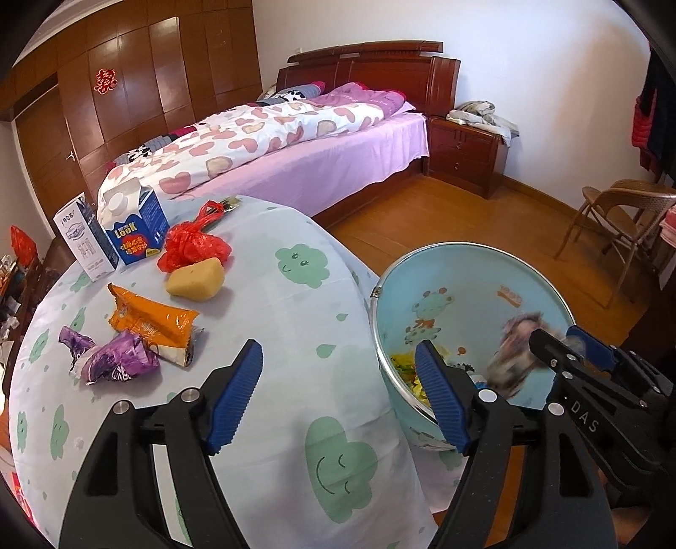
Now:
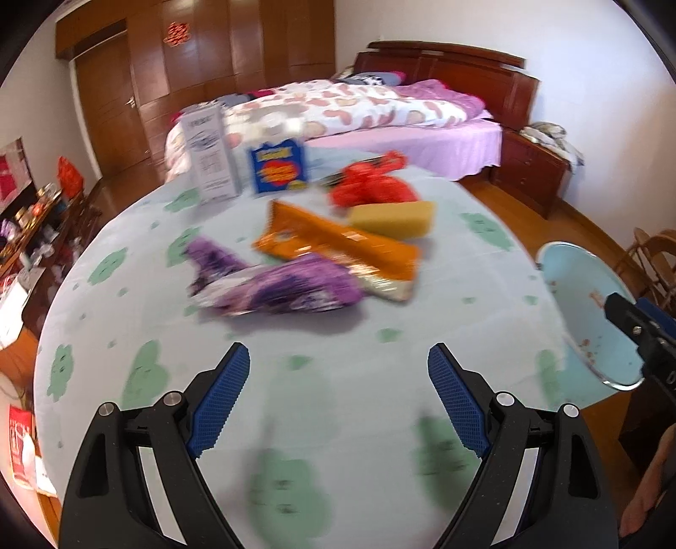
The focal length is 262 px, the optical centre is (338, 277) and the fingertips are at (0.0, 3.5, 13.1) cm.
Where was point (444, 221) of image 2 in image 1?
[255, 265]
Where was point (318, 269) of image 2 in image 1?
[116, 349]
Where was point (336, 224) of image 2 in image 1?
[145, 298]
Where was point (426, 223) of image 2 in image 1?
[204, 284]
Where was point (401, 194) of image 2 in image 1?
[206, 252]
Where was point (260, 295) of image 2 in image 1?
[93, 371]
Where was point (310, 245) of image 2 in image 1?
[134, 319]
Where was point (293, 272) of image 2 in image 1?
[106, 351]
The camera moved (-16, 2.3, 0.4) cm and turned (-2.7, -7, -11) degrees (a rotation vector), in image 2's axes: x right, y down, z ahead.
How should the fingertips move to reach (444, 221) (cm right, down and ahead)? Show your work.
Match in image 1: (255, 265)
Lens distortion: too large to triangulate
Depth: about 25.5 cm
Right of the camera: about 11.2 cm
Down from the camera: about -6.0 cm
From the fingertips = (right, down, depth) - fingertips = (11.2, -6.0, 25.5) - (0.0, 3.5, 13.1) = (11.2, -9.5, 12.4) cm
Would closing now pinch that exact spot? no
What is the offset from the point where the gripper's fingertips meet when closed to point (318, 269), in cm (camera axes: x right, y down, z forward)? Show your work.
Match in image 1: (116, 349)
Lens distortion: too large to triangulate
Depth: about 17.5 cm
Right of the camera = (x - centre x) * depth / focal length = (318 - 338) * 17.5 / 262 = -1.3 cm
Down from the camera = (y - centre y) * depth / focal length = (269 - 277) * 17.5 / 262 = -0.5 cm
From the fingertips = (right, down, depth) - fingertips = (-1.3, -0.5, 17.5) - (0.0, 3.5, 13.1) = (-1.3, -4.0, 4.4) cm
Would closing now pinch that exact spot? no
